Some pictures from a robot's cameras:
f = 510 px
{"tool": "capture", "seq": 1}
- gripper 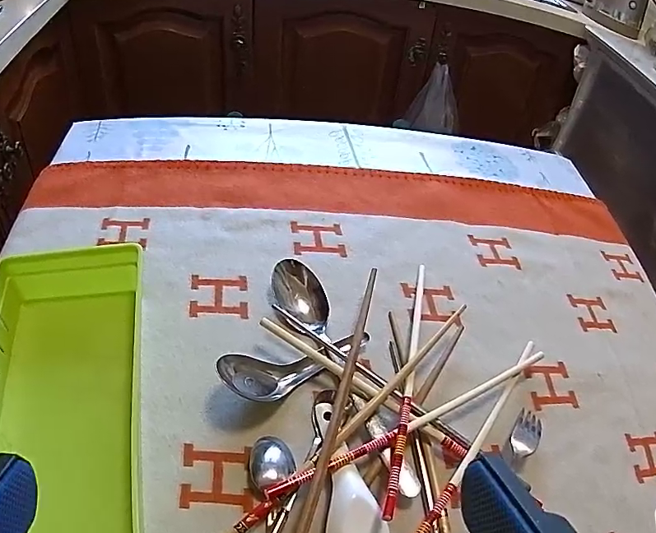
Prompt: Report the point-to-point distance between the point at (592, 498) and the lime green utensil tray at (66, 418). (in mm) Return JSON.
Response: {"answer_mm": 386}

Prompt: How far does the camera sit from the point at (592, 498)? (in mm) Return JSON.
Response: {"answer_mm": 313}

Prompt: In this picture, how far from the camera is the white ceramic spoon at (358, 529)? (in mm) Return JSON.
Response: {"answer_mm": 265}

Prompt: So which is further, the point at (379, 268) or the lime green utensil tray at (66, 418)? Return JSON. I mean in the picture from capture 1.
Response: {"answer": "point at (379, 268)"}

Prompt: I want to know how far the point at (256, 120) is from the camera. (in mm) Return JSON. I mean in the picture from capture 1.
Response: {"answer_mm": 596}

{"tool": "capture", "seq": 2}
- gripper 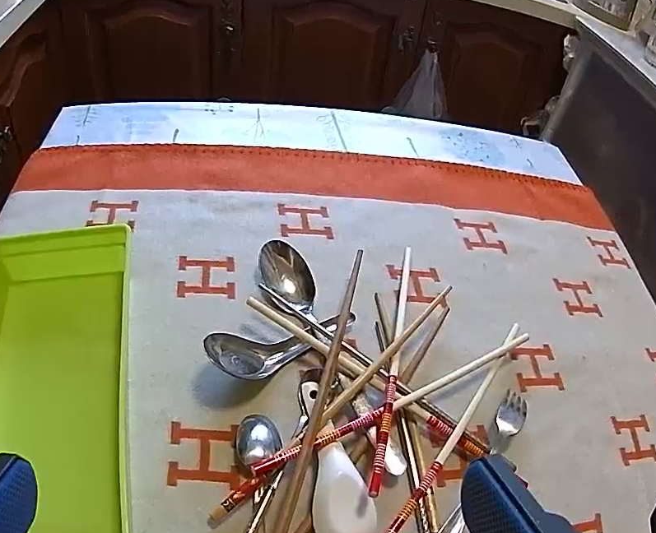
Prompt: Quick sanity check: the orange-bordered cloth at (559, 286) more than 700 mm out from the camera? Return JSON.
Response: {"answer": false}

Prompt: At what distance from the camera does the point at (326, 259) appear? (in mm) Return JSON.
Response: {"answer_mm": 431}

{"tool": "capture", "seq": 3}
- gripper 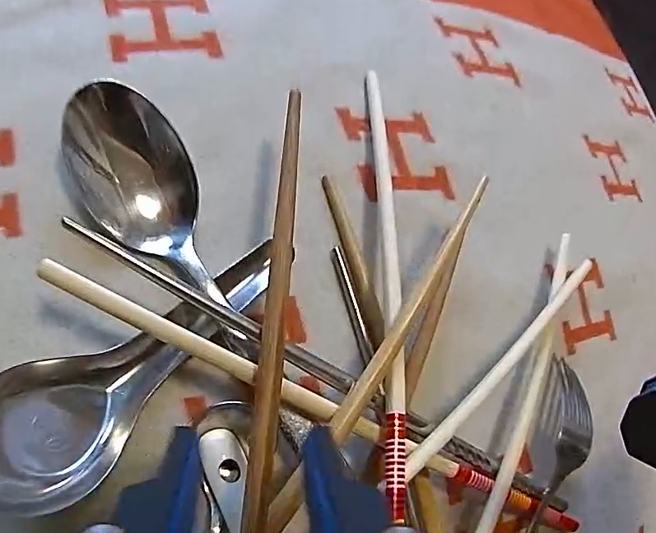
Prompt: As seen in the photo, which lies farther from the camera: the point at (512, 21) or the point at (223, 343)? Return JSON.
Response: {"answer": "point at (512, 21)"}

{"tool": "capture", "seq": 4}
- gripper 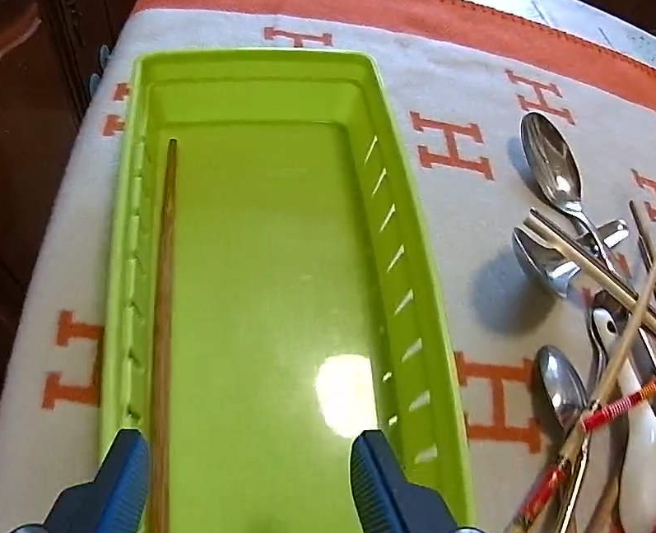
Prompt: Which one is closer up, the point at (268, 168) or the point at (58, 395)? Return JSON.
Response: {"answer": "point at (58, 395)"}

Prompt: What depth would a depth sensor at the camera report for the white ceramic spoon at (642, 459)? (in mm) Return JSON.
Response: {"answer_mm": 195}

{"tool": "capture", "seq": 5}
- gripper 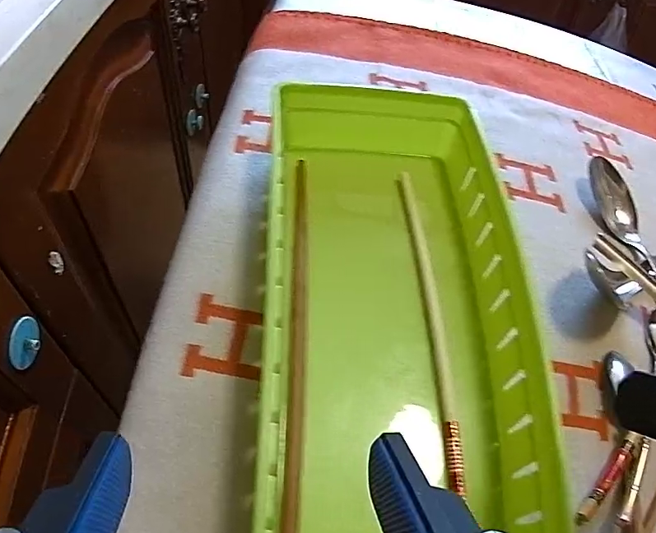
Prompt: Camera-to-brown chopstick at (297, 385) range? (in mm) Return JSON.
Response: {"answer_mm": 221}

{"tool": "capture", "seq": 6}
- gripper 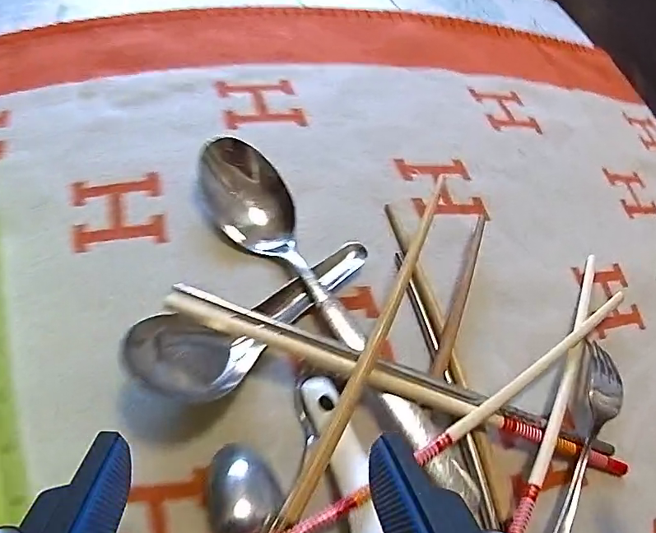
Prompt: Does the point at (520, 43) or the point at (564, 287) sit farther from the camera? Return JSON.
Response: {"answer": "point at (520, 43)"}

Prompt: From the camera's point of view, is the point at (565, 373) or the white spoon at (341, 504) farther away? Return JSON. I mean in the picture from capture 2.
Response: {"answer": "point at (565, 373)"}

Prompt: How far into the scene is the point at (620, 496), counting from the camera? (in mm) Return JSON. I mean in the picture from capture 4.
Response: {"answer_mm": 195}

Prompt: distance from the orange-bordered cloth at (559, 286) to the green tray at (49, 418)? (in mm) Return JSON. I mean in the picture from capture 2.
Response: {"answer_mm": 456}

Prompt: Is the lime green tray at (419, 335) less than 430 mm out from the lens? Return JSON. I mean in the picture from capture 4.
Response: {"answer": true}

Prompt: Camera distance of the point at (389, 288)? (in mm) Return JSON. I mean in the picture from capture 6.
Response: {"answer_mm": 241}

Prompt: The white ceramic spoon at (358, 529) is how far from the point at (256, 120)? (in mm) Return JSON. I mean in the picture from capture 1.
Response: {"answer_mm": 478}

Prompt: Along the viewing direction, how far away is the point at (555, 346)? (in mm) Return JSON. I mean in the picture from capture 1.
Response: {"answer_mm": 409}

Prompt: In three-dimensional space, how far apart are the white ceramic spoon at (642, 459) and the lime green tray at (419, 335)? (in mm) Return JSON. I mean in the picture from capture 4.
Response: {"answer_mm": 133}

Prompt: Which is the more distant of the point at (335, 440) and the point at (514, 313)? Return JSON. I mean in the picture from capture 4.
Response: {"answer": "point at (514, 313)"}

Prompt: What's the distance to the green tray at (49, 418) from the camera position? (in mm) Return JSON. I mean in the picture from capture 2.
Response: {"answer_mm": 289}

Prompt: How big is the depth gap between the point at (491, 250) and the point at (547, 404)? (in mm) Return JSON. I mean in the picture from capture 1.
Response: {"answer_mm": 115}

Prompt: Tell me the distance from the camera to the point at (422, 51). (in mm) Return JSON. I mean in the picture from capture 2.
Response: {"answer_mm": 1007}

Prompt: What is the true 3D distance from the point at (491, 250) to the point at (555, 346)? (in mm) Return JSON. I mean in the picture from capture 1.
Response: {"answer_mm": 117}

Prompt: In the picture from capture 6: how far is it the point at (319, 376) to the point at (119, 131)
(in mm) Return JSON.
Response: {"answer_mm": 174}

